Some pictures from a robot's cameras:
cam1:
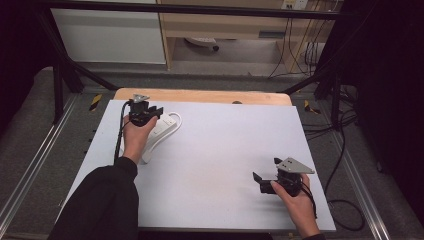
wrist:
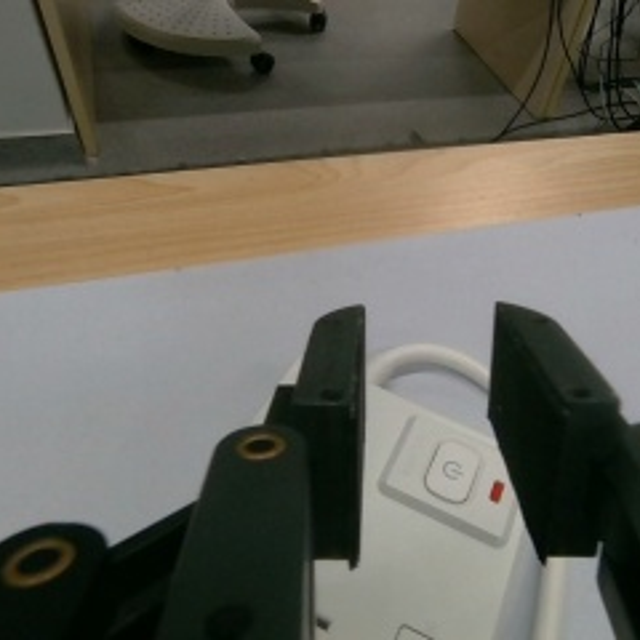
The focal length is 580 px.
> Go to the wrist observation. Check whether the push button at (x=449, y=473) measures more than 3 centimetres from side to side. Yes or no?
No
